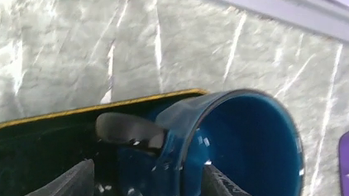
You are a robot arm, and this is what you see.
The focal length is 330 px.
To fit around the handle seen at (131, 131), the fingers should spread 1.4 centimeters.
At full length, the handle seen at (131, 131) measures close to 3.3 centimeters.
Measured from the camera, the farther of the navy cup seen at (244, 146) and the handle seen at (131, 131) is the navy cup.
